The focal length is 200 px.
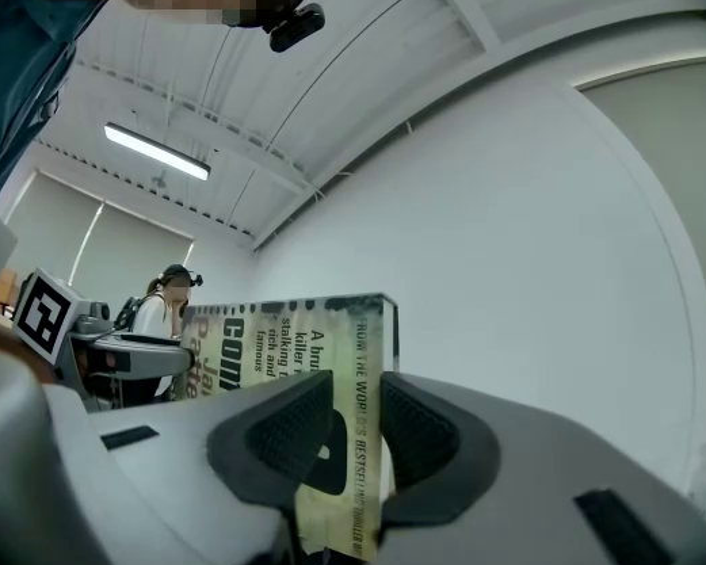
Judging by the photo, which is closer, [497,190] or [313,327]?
[313,327]

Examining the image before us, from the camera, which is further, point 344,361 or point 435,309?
point 435,309

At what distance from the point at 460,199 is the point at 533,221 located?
34.0cm

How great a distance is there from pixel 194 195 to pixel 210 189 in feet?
1.375

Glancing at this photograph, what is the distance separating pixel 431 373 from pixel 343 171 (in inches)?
66.42

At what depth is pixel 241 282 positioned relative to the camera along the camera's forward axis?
129.21 inches

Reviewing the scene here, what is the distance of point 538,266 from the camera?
20.44 inches

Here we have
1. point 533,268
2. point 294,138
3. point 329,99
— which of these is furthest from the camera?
point 294,138

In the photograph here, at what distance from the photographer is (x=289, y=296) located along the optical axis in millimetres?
1886

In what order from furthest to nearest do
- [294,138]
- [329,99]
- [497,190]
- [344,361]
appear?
[294,138], [329,99], [497,190], [344,361]

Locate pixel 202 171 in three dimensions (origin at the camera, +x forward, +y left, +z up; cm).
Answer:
(147.5, 138.2, 100.0)

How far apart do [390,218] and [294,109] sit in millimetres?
1201

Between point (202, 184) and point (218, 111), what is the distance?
1228 mm

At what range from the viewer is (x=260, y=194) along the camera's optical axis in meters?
2.308

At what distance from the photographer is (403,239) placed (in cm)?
102.4

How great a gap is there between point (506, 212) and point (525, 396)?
642mm

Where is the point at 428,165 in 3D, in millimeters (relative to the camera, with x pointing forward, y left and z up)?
(1005, -425, 654)

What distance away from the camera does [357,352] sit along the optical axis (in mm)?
126

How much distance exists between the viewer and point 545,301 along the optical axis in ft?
1.581

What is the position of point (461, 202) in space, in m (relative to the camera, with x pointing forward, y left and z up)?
(0.803, -0.482, 0.354)

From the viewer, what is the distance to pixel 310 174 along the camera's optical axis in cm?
193.0

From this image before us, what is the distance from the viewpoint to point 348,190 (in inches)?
63.12

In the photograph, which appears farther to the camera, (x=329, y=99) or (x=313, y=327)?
(x=329, y=99)
